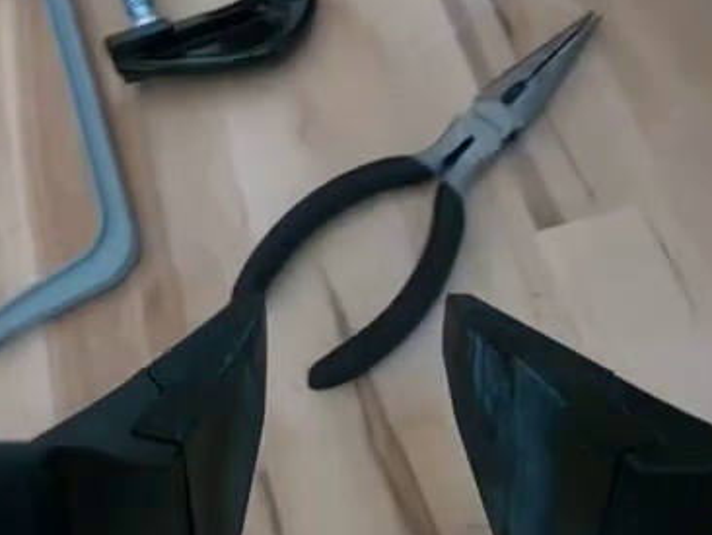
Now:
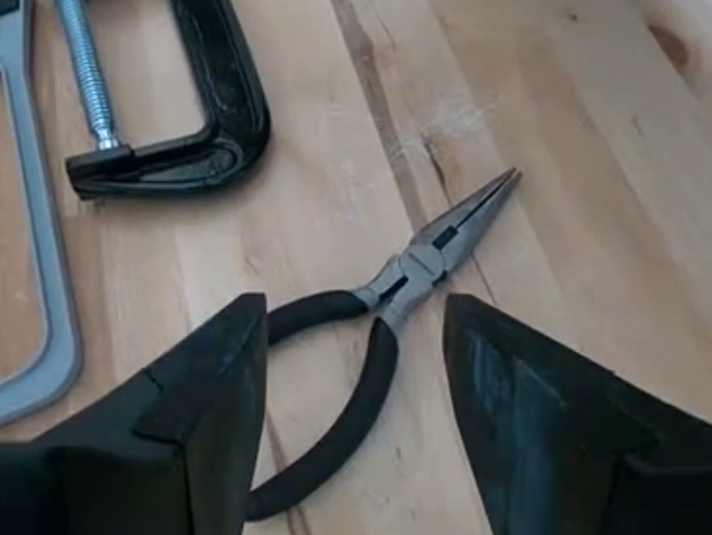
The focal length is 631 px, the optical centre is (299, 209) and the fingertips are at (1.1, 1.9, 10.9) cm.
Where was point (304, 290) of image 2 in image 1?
[362, 158]
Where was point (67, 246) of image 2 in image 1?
[115, 132]
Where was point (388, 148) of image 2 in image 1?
[447, 2]
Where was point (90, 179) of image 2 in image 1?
[132, 58]
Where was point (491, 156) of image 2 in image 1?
[564, 1]
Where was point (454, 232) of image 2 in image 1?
[523, 87]
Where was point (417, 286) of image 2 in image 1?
[484, 146]
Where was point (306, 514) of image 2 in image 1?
[375, 382]
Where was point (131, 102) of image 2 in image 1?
out of view
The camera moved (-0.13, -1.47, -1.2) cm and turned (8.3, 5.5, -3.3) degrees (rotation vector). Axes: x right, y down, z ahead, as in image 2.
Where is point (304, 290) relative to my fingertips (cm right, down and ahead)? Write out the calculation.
Same point in image 1: (362, 158)
Lens distortion: small
Corrected for the turn = (362, 158) rotated by (-8.3, -5.5, 3.3) degrees = (301, 252)
Shift in y = 252 - 290 = -38 px
Pixels from centre = 252 - 209 = 43 px
Depth = (focal length * move down - pixels from centre * move ahead) / shift = (631 * (-1.47) - 43 * (-1.2)) / (-38) = (-927.57 - (-51.6)) / (-38) = -875.97 / (-38) = 23.1 cm
Right of the camera = (x - centre x) * depth / focal length = (304 - 299) * 23.1 / 631 = 0.2 cm
Down from the camera = (y - centre y) * depth / focal length = (290 - 209) * 23.1 / 631 = 3.0 cm
From the fingertips = (right, down, depth) - fingertips = (0.2, 3.0, 23.1) - (1.1, 1.9, 10.9) = (-0.9, 1.1, 12.2) cm
Between the fingers? no
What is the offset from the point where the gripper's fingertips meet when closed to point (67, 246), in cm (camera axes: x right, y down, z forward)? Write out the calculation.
Same point in image 1: (115, 132)
Lens distortion: small
Corrected for the turn = (115, 132) rotated by (-8.3, -5.5, 3.3) degrees = (51, 210)
Shift in y = 210 - 246 = -36 px
Pixels from centre = 210 - 209 = 1 px
Depth = (focal length * move down - pixels from centre * move ahead) / shift = (631 * (-1.47) - 1 * (-1.2)) / (-36) = (-927.57 - (-1.2)) / (-36) = -926.37 / (-36) = 25.7 cm
Right of the camera = (x - centre x) * depth / focal length = (67 - 299) * 25.7 / 631 = -9.4 cm
Down from the camera = (y - centre y) * depth / focal length = (246 - 209) * 25.7 / 631 = 1.5 cm
From the fingertips = (right, down, depth) - fingertips = (-9.4, 1.5, 25.7) - (1.1, 1.9, 10.9) = (-10.5, -0.4, 14.8) cm
Between the fingers? no
